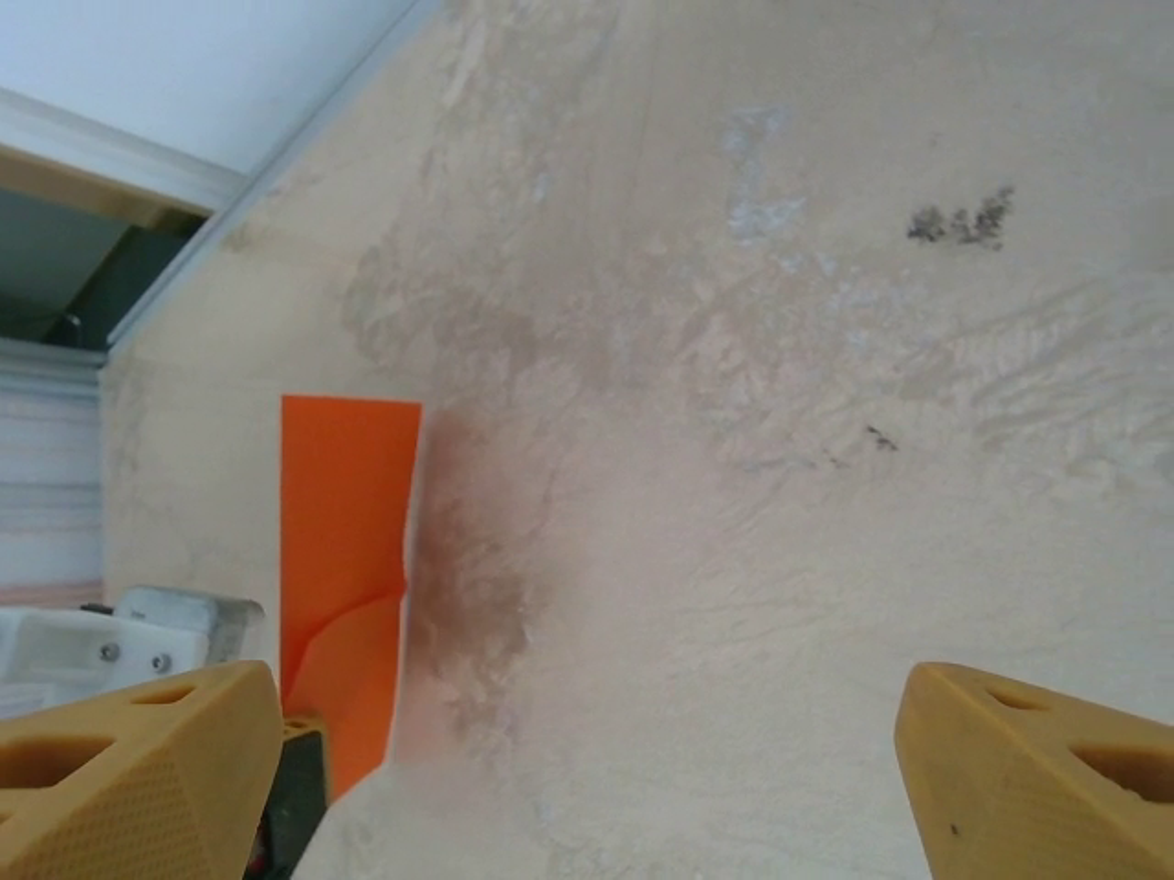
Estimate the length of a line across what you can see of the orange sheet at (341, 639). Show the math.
True span: about 17.8 cm
Edge pixels: (334, 798), (352, 401)
Span in pixels = sqrt((352 - 334)^2 + (798 - 401)^2) = 397 px
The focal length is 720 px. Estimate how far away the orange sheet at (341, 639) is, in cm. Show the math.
Distance = focal length * true span / span in pixels = 720 * 17.8 / 397 = 32.3 cm
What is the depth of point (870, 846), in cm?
23.5
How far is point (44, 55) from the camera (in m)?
0.488
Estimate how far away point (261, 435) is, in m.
0.522
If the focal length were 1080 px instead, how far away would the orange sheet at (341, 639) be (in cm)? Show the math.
Distance = focal length * true span / span in pixels = 1080 * 17.8 / 397 = 48.4 cm
